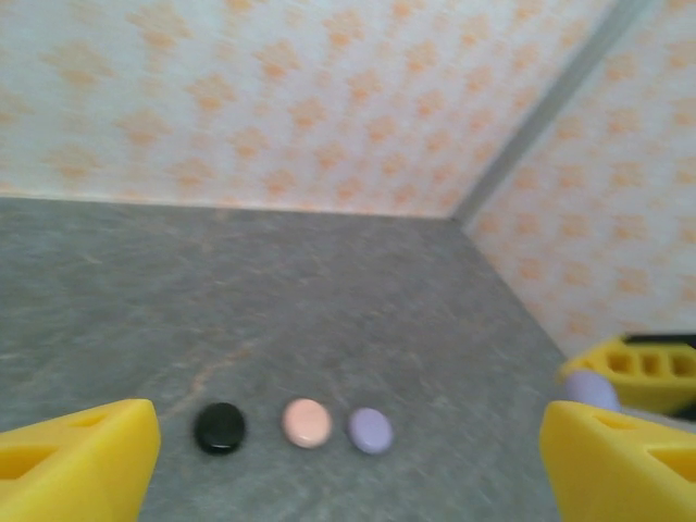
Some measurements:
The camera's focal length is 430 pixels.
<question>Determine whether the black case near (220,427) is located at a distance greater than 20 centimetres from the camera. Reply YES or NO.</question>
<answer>YES</answer>
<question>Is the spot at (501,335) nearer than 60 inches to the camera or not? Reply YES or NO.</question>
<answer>YES</answer>
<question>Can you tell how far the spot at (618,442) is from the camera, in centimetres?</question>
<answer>Roughly 7 centimetres from the viewpoint.</answer>
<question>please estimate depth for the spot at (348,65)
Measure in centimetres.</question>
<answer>Close to 60 centimetres.</answer>
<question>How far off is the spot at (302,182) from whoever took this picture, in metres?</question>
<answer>The spot at (302,182) sits about 0.72 metres away.</answer>
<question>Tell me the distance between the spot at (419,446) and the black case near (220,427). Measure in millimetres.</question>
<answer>Estimated: 238 millimetres.</answer>
